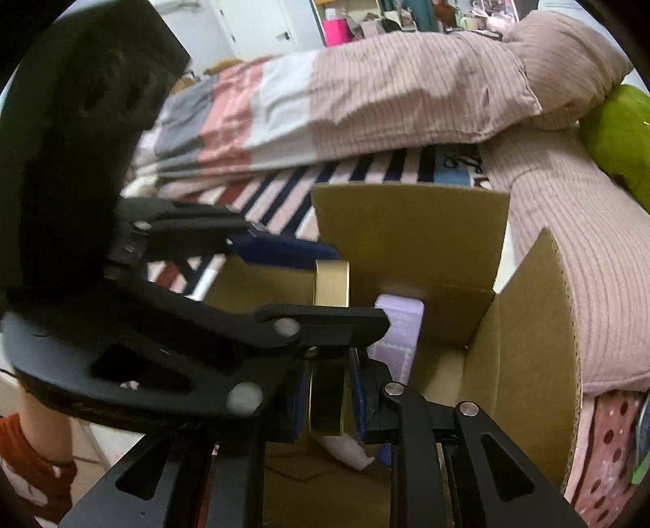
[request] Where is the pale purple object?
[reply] It is inside the cardboard box.
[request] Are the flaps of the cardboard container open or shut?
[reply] Open
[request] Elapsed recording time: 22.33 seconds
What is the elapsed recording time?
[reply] The elapsed recording time is 22.33 seconds.
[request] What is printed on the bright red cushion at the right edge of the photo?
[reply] The cushion is green, not red
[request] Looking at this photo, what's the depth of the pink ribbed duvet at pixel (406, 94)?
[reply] 316 mm.
